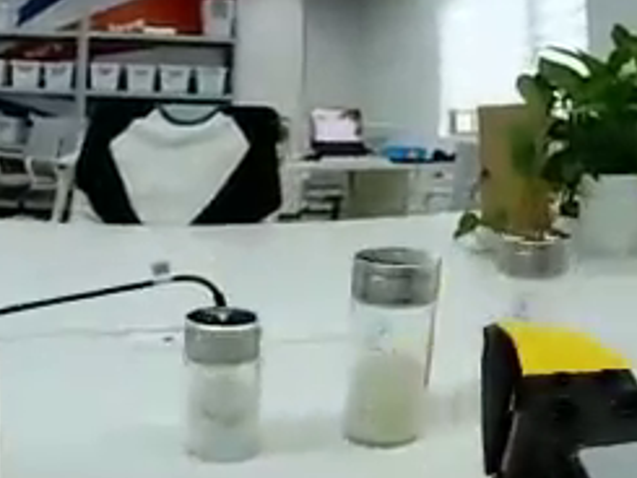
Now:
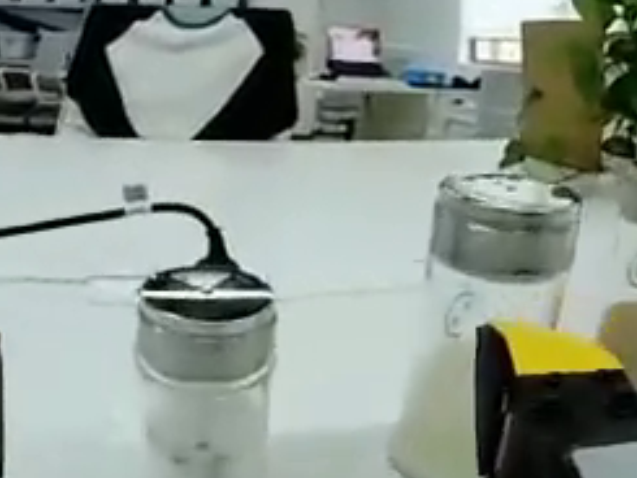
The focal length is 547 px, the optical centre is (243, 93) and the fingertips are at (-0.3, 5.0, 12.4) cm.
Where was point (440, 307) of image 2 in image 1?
[364, 330]
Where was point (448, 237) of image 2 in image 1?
[365, 286]
